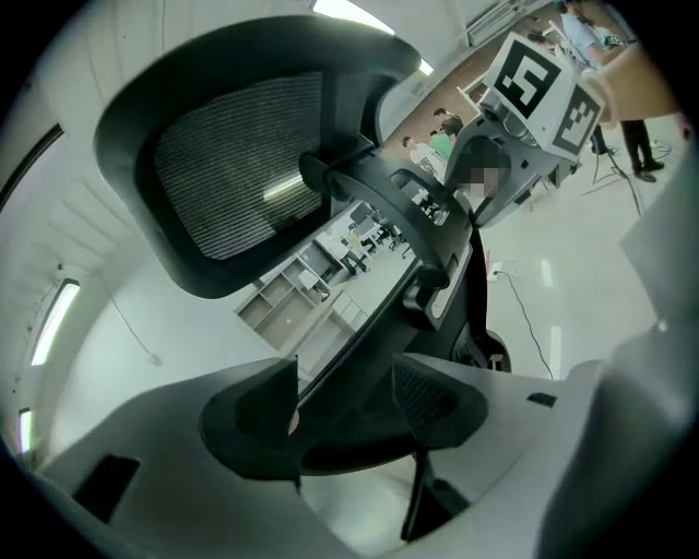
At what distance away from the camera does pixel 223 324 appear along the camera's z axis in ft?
4.421

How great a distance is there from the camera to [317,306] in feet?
5.799

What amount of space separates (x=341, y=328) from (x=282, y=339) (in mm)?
673

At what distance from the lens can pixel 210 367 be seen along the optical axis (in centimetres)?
119.3

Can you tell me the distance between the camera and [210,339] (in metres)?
1.259

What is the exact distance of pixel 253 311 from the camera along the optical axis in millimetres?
1504

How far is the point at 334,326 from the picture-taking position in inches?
73.31

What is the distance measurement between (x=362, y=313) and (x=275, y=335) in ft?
3.057

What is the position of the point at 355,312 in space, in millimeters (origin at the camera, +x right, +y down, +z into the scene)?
(71, 357, 1654)

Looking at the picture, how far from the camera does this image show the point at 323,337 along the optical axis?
1.772 m

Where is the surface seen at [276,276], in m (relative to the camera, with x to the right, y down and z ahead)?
(-0.760, -0.012, 1.668)

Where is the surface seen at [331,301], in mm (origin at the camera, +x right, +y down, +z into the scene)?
(-163, 230, 1558)

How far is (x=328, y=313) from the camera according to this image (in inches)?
58.74

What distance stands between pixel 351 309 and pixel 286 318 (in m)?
0.702

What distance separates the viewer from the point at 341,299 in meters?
1.598
